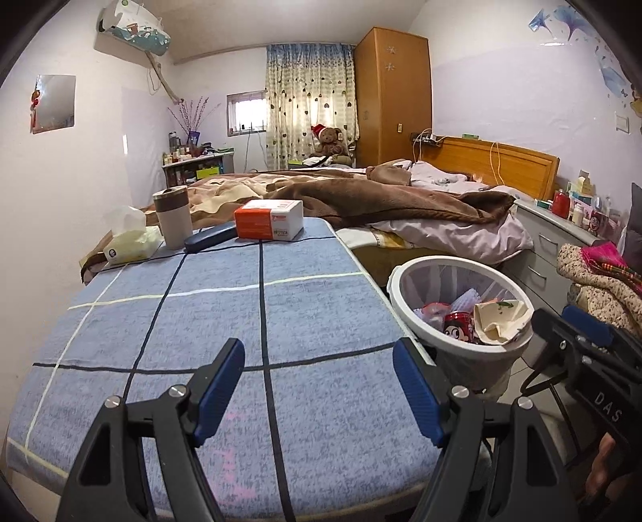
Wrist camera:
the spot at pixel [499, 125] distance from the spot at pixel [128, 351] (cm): 196.4
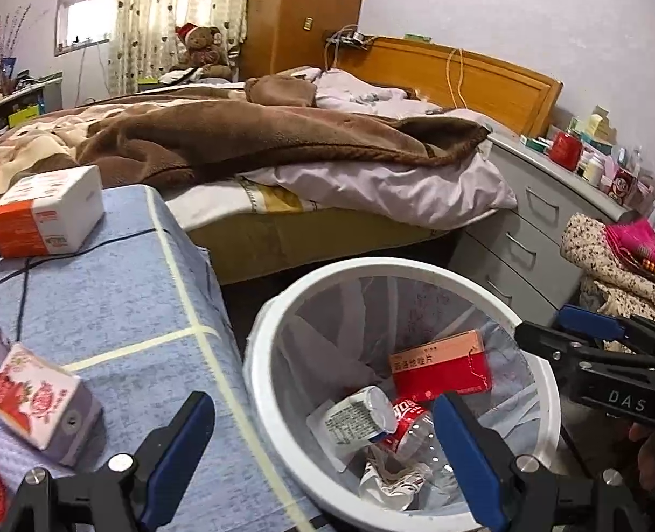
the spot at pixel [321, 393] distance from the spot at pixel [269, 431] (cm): 15.7
